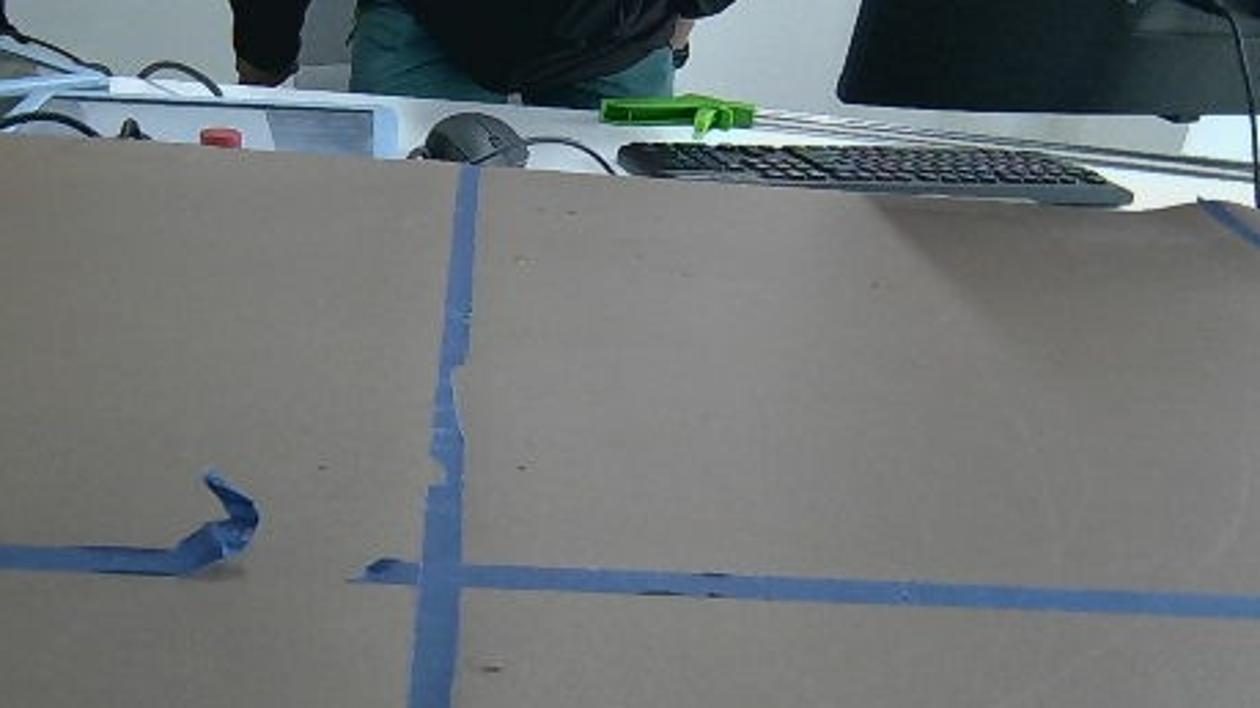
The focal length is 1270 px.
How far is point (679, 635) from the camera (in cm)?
28.8
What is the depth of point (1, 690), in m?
0.250
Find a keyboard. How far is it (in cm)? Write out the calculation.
Pixel: (923, 171)
Opposite edges: (621, 150), (1112, 182)
Apparent size = √((1112 − 621)² + (182 − 150)²) = 492 px
Actual size ≈ 45.5 cm
Distance from the camera = focal length × actual size ÷ apparent size = 1270 × 45.5 ÷ 492 = 117.4 cm
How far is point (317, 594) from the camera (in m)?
0.290
